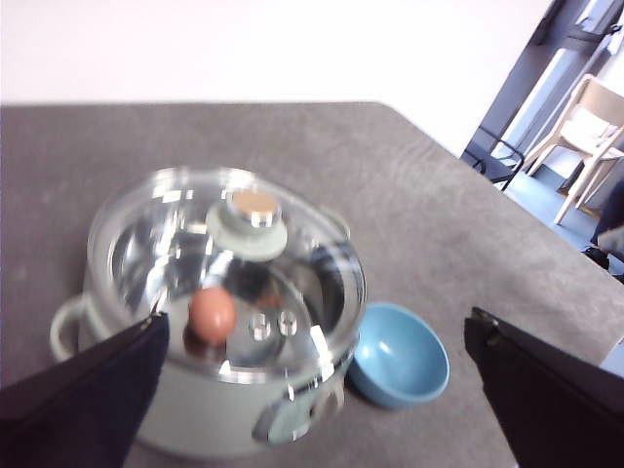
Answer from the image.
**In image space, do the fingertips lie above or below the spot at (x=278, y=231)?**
The fingertips appear below the spot at (x=278, y=231) in the photo.

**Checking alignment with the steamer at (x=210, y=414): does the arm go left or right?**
To line up with the steamer at (x=210, y=414), the gripper must shift left.

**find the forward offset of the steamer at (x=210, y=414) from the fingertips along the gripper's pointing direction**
In the pointing direction, the distance still to close between the jaws and the steamer at (x=210, y=414) is 14.3 centimetres.

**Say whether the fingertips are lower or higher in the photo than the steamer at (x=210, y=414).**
In the photo, the fingertips appear higher than the steamer at (x=210, y=414).

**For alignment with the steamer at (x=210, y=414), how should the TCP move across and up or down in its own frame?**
Aligning the claw with the steamer at (x=210, y=414) in the end effector's frame takes 7.9 centimetres left and 16.5 centimetres down.

